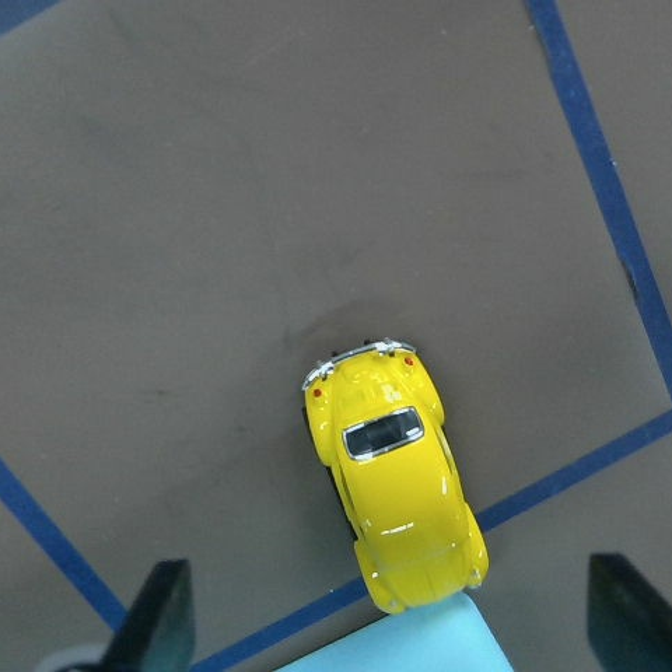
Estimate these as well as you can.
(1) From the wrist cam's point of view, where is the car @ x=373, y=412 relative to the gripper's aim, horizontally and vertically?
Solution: left: 0.0 cm, up: 2.7 cm
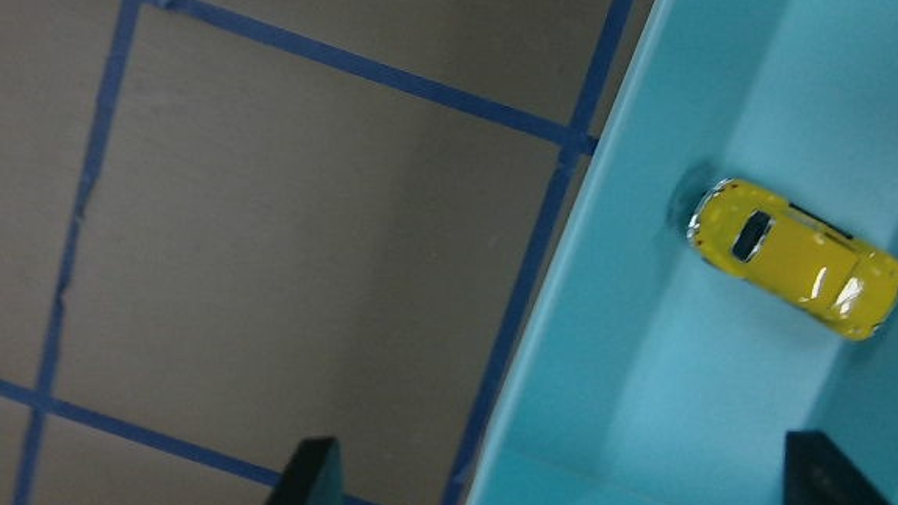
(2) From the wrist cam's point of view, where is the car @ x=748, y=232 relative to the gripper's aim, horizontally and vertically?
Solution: right: 10.4 cm, up: 1.6 cm
